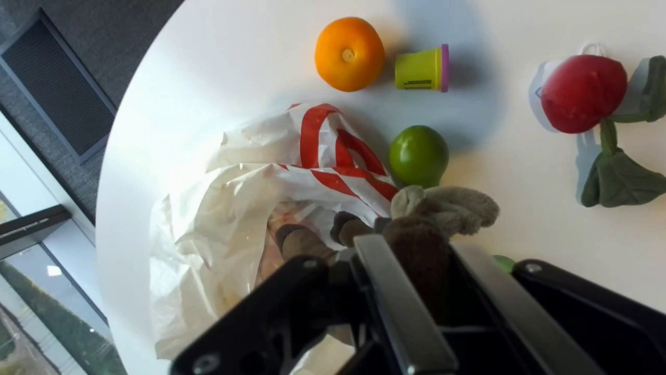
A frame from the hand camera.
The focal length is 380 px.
### Judging from the image, how far is the spot at (171, 344) from the spot at (603, 284)?
1) 12.1 inches
2) 20.9 inches
2

### Where along the depth axis is the spot at (415, 254), counting from the camera?
1) 5.2 inches
2) 11.2 inches
3) 2.4 inches
4) 23.8 inches
1

### please estimate depth for the spot at (176, 177)
1) 19.9 inches
2) 4.7 inches
3) 9.7 inches
1

### So is the spot at (41, 27) further from the camera than 40 inches, would you say?
1) Yes
2) No
1

### How far does the spot at (603, 284) lie from the point of view of this shot?
1) 18.6 inches
2) 9.9 inches
1

### Along the viewing direction, how far away is the spot at (517, 246)?
1) 36.5 inches
2) 18.8 inches
2

### How far off is the spot at (176, 177) from the spot at (517, 246)?
1) 42.3 inches
2) 65.5 inches
3) 17.6 inches
4) 27.3 inches
3

